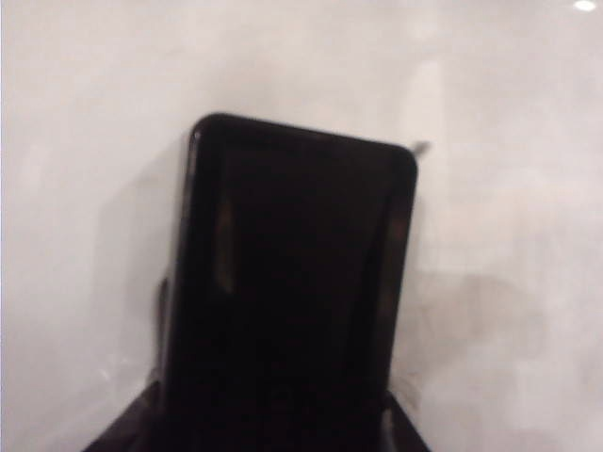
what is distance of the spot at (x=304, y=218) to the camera 8.4 centimetres
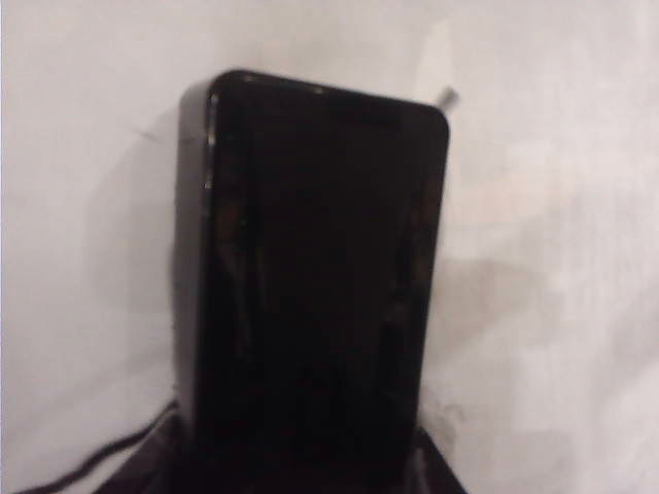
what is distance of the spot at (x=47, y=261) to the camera 9.0 centimetres
